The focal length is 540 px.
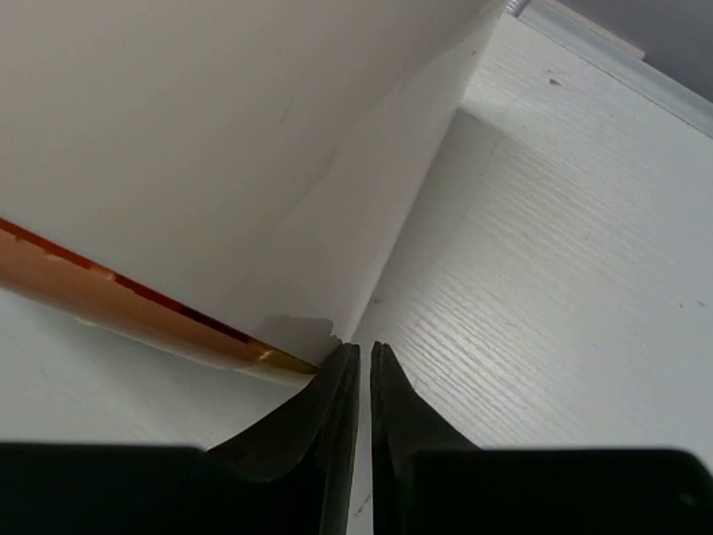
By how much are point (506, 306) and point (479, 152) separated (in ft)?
0.279

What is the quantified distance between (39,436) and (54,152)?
0.817ft

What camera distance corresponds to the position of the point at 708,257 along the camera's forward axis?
26.3cm

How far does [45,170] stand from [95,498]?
0.070 meters

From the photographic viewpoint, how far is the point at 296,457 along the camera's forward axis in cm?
7.2

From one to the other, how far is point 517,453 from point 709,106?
33.0 centimetres

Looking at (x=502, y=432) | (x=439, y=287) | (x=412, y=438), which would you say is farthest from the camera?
(x=439, y=287)

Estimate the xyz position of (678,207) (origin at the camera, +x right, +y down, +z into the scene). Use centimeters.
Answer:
(16.8, -3.1, 27.1)

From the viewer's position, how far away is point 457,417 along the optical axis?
0.258 metres

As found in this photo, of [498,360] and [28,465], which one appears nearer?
[28,465]

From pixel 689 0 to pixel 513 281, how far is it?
0.551ft

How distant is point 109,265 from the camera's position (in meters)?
0.091

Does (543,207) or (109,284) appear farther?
(543,207)

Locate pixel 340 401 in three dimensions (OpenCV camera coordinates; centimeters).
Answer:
(-0.3, 2.6, 10.4)

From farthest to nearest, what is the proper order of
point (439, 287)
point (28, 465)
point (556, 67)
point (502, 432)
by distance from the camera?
1. point (556, 67)
2. point (439, 287)
3. point (502, 432)
4. point (28, 465)

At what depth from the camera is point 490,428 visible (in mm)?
255

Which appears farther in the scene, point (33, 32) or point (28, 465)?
point (33, 32)

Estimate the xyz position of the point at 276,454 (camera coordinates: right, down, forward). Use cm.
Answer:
(-1.1, 2.6, 7.4)

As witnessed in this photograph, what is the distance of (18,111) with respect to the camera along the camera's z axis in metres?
0.086

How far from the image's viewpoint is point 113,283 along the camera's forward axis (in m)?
0.091

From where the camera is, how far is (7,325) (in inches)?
11.76

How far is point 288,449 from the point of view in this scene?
7.8 centimetres

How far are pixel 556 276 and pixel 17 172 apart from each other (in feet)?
0.792
